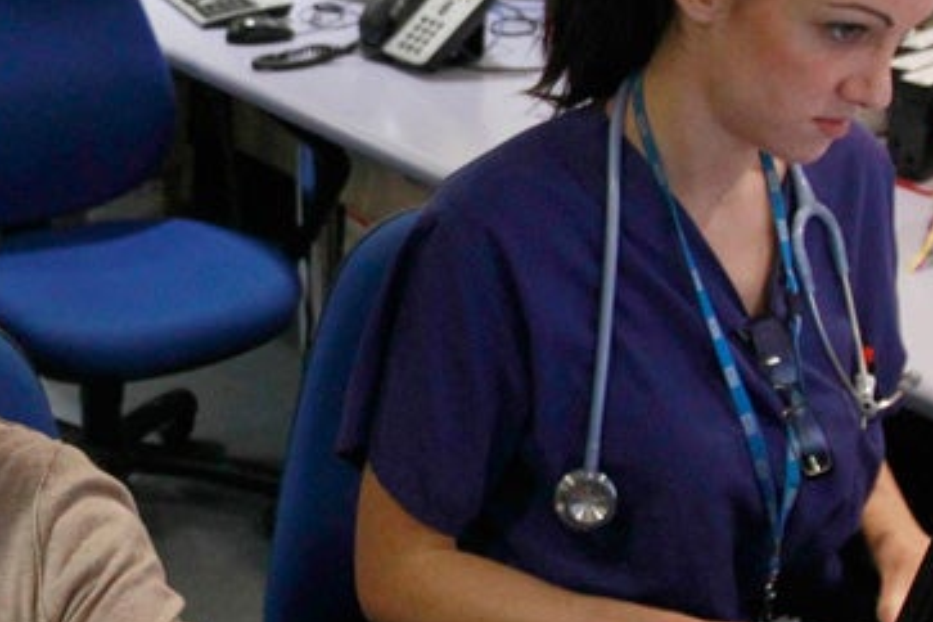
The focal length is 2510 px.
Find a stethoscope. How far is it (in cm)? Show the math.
Position in the image: (792, 237)
Edges: (551, 489), (831, 212)
Span in the image = sqrt((831 - 551)^2 + (489 - 212)^2) = 394 px
Physical span ≈ 29.8 cm
Distance from the camera = focal length * physical span / span in the image = 2510 * 29.8 / 394 = 189.8 cm
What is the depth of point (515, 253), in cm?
189.6
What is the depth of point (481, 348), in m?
1.887
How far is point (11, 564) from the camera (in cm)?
166.9
